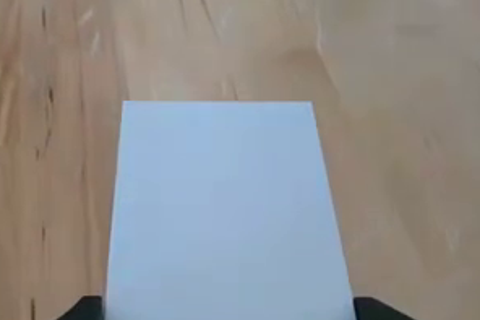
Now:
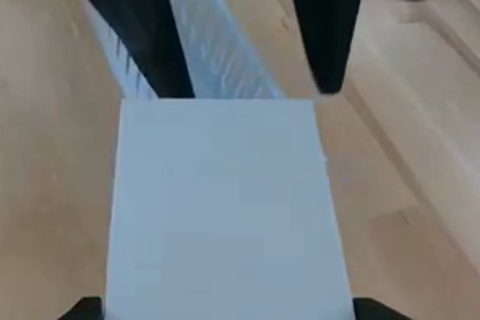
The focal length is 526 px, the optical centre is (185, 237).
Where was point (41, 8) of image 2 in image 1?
[436, 44]
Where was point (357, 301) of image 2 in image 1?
on the gripper
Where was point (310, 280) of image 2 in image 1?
moved
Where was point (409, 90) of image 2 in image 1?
out of view
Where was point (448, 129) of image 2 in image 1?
out of view
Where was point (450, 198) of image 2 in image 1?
out of view
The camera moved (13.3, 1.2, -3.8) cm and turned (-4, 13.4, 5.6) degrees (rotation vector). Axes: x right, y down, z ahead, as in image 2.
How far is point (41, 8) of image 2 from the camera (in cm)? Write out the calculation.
In image 1: (436, 44)
Lens distortion: small
Without the rotation = (436, 44) rotated by (4, -13.4, -5.6) degrees = (283, 1)
Shift in x = 283 - 41 = 242 px
Pixels from centre = 283 - 185 = 98 px
Depth = (focal length * move right - pixels from centre * move ahead) / shift = (526 * 13.3 - 98 * (-3.8)) / 242 = (6995.8 - (-372.4)) / 242 = 7368.2 / 242 = 30.4 cm
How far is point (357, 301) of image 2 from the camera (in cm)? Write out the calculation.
In image 1: it moves with the camera, so can't triangulate
Depth ≈ 10.3 cm
